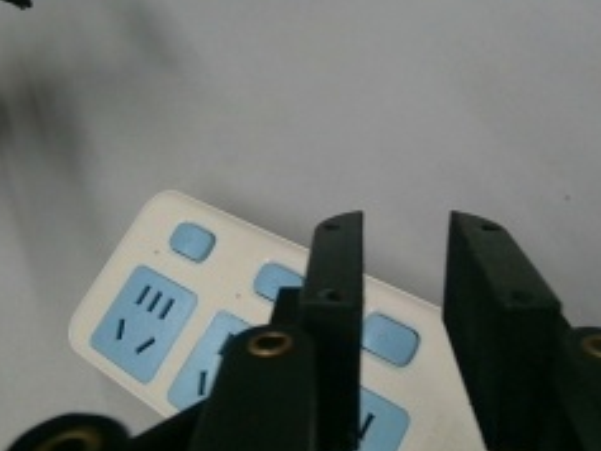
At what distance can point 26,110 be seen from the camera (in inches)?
13.24

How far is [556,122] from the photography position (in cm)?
20.3

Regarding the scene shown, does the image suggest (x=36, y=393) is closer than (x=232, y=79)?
Yes

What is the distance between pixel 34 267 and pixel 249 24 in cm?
16.4

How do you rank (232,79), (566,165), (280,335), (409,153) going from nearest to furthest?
(280,335) < (566,165) < (409,153) < (232,79)

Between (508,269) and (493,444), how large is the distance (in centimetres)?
2.5

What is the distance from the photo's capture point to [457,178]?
210mm

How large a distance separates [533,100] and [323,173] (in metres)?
0.091

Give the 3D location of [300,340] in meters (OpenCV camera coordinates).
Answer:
(0.000, 0.015, 0.072)

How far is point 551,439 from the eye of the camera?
6.9cm

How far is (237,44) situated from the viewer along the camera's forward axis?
0.956 ft

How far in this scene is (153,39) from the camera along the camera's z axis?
0.320 meters

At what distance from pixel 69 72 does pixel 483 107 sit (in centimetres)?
24.5

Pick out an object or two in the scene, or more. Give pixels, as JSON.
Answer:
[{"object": "strip", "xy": [232, 330]}]

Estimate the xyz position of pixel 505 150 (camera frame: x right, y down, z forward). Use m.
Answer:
(0.080, -0.029, 0.207)

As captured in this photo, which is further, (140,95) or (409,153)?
(140,95)

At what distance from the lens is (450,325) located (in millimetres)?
106

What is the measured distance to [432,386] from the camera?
0.155 meters
